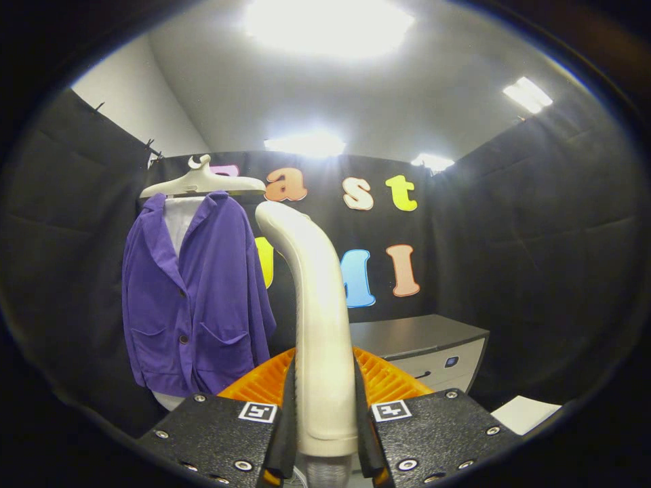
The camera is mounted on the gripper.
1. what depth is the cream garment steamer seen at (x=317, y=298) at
Roughly 4.8 in
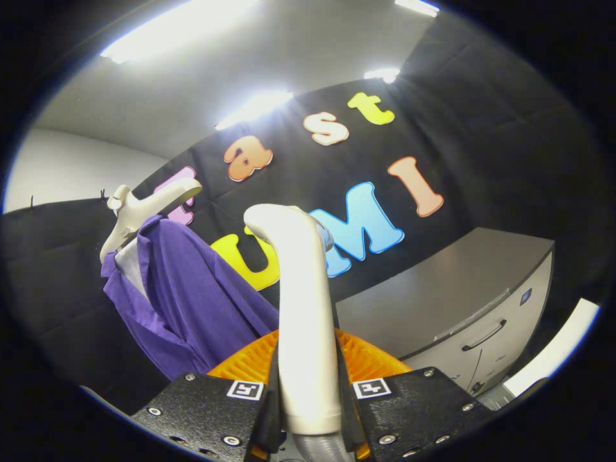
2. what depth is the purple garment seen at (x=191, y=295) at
Roughly 12.0 in
